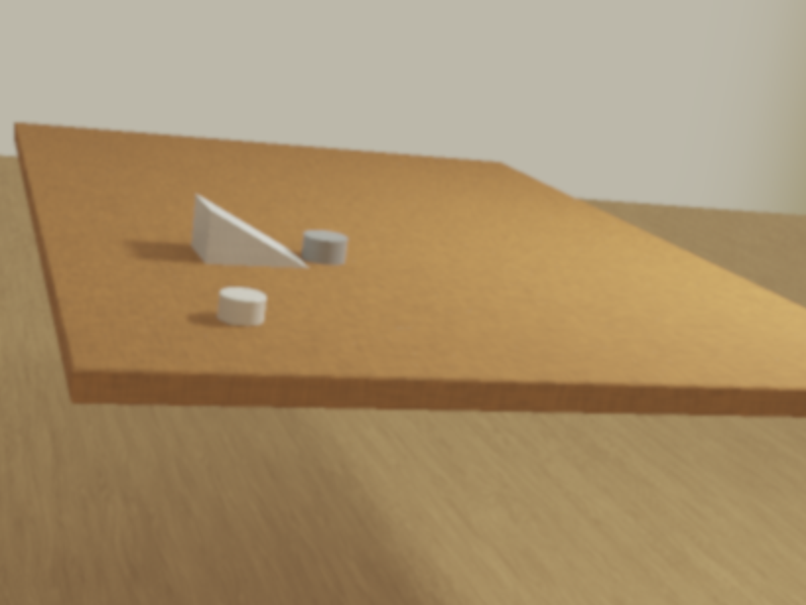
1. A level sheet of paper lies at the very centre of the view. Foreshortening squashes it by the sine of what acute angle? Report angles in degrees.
15
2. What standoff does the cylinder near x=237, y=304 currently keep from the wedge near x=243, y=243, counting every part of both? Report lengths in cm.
17.9
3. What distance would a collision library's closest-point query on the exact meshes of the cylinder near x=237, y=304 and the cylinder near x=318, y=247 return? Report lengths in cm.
24.2
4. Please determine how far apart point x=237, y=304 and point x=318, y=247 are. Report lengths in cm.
28.5
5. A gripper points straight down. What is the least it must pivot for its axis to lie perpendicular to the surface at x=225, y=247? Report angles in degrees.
90
